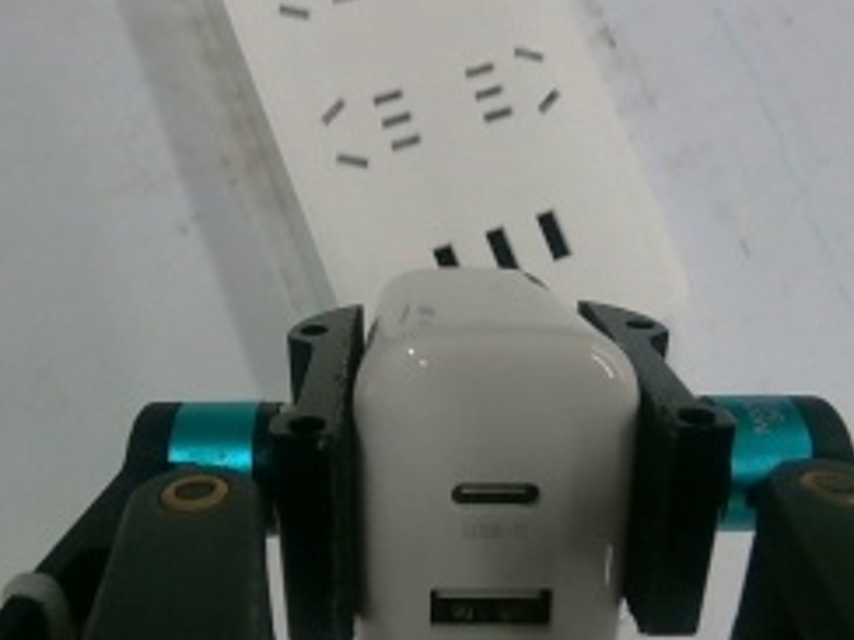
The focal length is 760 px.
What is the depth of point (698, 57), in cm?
23.7
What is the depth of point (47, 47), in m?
0.212
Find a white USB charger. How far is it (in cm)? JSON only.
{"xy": [491, 519], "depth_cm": 9.3}
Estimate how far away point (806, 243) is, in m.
0.233
